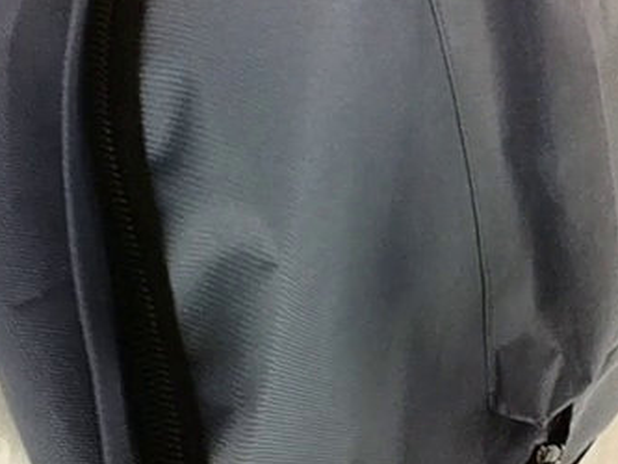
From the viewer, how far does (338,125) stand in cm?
18.8

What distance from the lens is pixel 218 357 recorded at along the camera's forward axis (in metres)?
0.154

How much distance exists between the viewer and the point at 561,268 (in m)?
0.255

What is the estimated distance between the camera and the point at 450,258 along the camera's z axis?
241 mm

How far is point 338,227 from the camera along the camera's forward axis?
7.57 inches

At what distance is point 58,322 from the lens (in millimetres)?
130

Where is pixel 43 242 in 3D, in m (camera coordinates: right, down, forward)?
(-0.060, 0.002, 0.134)

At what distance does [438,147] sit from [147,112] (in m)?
0.130

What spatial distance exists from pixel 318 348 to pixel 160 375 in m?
0.078

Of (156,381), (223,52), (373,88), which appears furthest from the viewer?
(373,88)

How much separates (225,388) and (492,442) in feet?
0.558

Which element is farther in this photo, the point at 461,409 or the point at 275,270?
the point at 461,409

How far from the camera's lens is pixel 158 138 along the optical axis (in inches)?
5.38

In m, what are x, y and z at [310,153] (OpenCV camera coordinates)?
(0.001, -0.022, 0.179)

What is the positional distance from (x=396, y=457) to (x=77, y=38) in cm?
17.7

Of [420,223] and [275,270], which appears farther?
[420,223]

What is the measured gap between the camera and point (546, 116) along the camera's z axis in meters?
0.238

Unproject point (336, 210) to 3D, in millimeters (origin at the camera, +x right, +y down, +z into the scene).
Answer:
(8, -6, 191)

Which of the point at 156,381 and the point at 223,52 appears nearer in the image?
the point at 156,381

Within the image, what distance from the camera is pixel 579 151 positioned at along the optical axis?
237 mm

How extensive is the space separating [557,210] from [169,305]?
183mm

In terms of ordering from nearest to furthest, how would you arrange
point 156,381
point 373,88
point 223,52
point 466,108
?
point 156,381 < point 223,52 < point 373,88 < point 466,108
